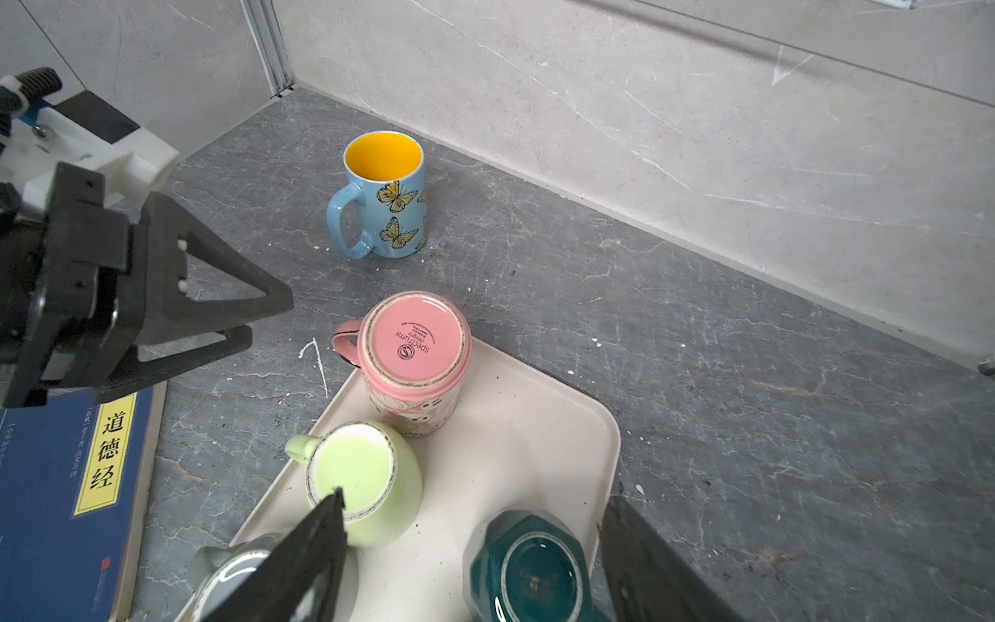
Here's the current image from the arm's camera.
Calculate the tool-frame translation, excluding approach, that aligns the gripper with the dark teal mug at [529, 570]. (in centimetres) Digits only. Positive means right and up. [2.8, -12.5]
Is the light green mug at [357, 474] right of the gripper or left of it? left
Does the end effector need a leftward or rightward shift to align with the pink mug at [414, 350]? left
If we only count the gripper's forward direction, how far is the blue butterfly mug at [384, 194] from the fingertips in centimetres? Digits only. 31.1
Could you estimate how far the pink mug at [414, 350] is from the camera in centimetres? Digits only. 25.8
tcp to the dark teal mug at [529, 570] along the approach axis, how far
(in centimetres) Digits only. 5.4
In which lateral direction, left or right, does the blue butterfly mug at [384, 194] sit relative to the gripper? left
Would a 6 cm advance of the TCP along its approach vector fall short of the light green mug at [357, 474]? Yes or no? Yes
